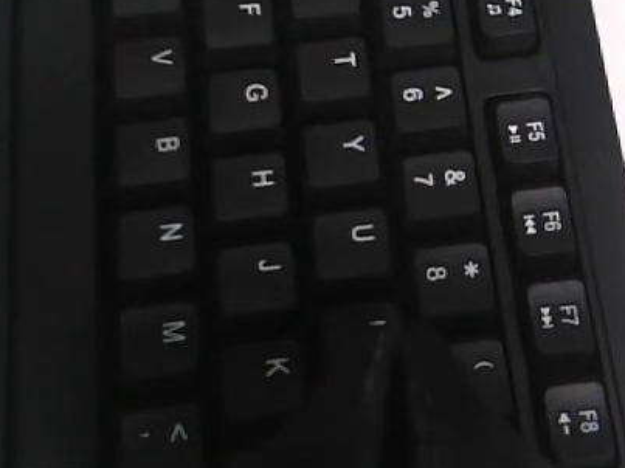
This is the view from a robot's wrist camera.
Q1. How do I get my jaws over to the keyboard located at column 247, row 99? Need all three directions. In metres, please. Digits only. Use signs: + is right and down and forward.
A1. [-0.03, -0.04, +0.06]

